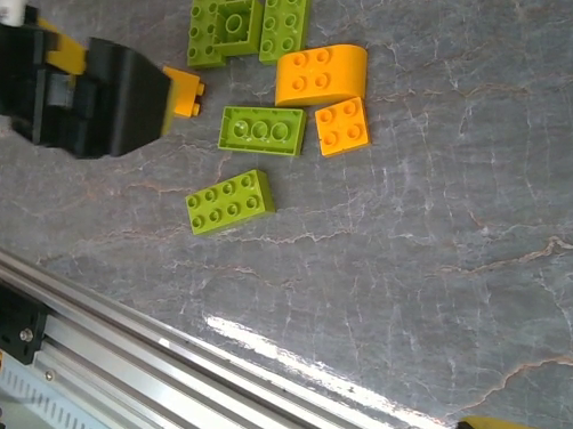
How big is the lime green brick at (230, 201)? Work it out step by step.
Actual size ~ 6.6 cm
Edge pixels: (189, 216), (268, 189)
Size in the image = sqrt((268 - 189)**2 + (216 - 189)**2) = 83 px
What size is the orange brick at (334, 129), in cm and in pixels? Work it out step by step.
Actual size ~ 3.1 cm
Edge pixels: (318, 134), (365, 120)
Size in the image = sqrt((365 - 318)**2 + (134 - 120)**2) = 49 px
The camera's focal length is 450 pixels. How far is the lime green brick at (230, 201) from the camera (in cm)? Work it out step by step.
Depth = focal length * actual size / size in the image = 450 * 6.6 / 83 = 35.8 cm
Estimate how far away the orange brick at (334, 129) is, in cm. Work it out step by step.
Depth = focal length * actual size / size in the image = 450 * 3.1 / 49 = 28.5 cm
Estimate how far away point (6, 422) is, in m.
0.508
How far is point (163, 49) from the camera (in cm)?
38.1
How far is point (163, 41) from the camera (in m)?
0.381
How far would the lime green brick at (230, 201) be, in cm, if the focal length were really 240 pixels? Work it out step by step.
Depth = focal length * actual size / size in the image = 240 * 6.6 / 83 = 19.1 cm
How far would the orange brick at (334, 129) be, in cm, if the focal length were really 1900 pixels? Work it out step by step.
Depth = focal length * actual size / size in the image = 1900 * 3.1 / 49 = 120.2 cm
